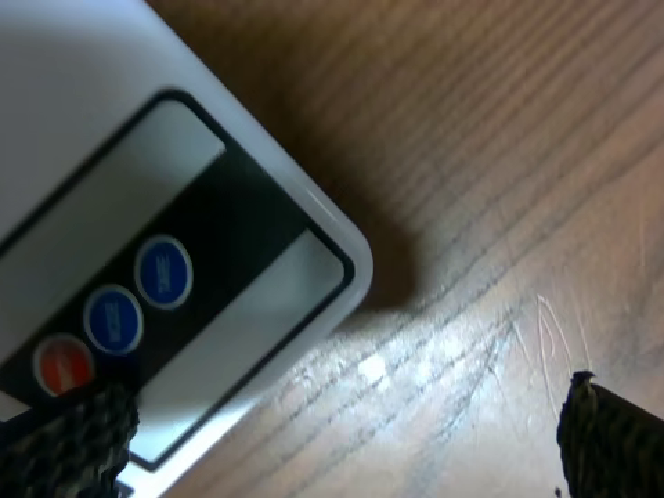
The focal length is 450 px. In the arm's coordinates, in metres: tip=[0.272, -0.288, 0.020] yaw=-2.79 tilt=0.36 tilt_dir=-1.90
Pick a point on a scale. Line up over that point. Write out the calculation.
Scale: pixel (32, 154)
Where the gripper would land: (324, 353)
Gap right in the image ≈ -0.057 m
Gap up in the image ≈ 0.052 m
Image right, in the arm's axes = (cos(yaw), sin(yaw)) = (cos(-2.79), sin(-2.79)) = (-0.939, -0.344)
Image up, in the arm's axes = (-sin(yaw), cos(yaw)) = (0.344, -0.939)
Move = gap right × image right + gap up × image up = -0.057 × (-0.939, -0.344) + 0.052 × (0.344, -0.939) = (0.071, -0.029) m
Target = tip + move = (0.272, -0.288) + (0.071, -0.029) = (0.343, -0.317) m
Distance to move = √(0.071² + (-0.029)²) = 0.077 m
Lined up before the move (within 0.02 m)? 0.077 ≥ 0.02, so no
